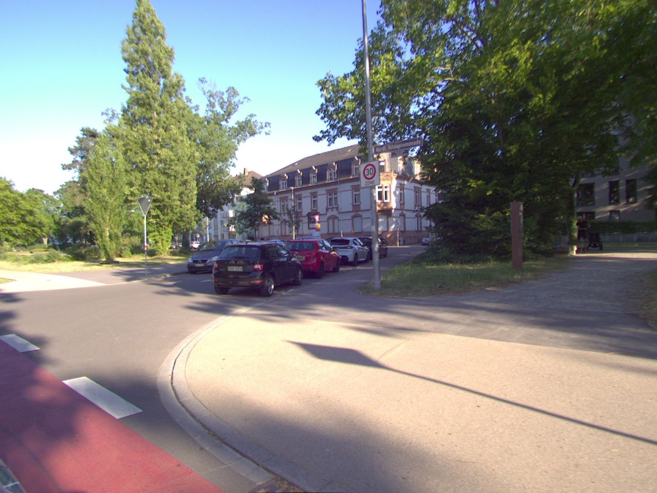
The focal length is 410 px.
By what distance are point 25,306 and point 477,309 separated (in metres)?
9.77

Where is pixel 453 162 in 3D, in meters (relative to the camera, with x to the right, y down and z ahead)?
(4.89, -3.22, 16.50)

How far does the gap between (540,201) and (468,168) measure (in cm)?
267

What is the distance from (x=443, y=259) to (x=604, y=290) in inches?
319

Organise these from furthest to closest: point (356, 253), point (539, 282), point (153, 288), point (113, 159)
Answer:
point (113, 159), point (356, 253), point (153, 288), point (539, 282)

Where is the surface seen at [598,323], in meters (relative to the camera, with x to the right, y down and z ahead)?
(3.53, 0.99, 5.63)

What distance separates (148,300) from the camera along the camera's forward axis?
10.1 meters

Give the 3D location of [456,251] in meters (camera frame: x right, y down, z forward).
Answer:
(5.07, 0.19, 16.70)

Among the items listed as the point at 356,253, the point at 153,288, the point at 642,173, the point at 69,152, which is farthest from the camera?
the point at 69,152

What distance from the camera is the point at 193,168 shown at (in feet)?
108

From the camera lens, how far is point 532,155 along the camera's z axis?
14.4 meters

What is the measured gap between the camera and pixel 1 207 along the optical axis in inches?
1878

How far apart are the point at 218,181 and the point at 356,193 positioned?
62.7 feet

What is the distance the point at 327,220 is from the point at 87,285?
1862 inches

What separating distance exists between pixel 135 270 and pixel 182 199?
13.3 metres

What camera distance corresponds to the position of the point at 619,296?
23.9ft

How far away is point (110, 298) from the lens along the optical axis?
10.4 m

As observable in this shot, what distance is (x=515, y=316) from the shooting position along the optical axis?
20.9ft

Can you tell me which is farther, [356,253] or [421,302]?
[356,253]

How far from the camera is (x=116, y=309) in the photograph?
866 cm

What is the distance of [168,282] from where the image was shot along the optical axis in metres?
14.8

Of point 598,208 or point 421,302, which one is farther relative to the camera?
point 598,208

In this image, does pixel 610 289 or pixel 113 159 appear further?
pixel 113 159
